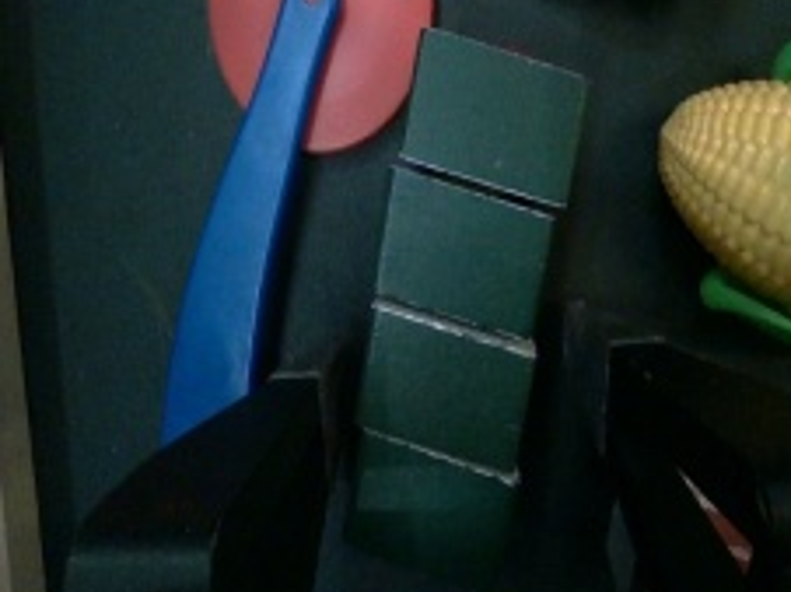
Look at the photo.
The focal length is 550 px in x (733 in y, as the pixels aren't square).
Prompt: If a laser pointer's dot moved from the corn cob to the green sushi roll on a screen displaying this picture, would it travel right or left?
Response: left

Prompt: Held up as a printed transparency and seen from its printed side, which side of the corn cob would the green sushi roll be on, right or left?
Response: left

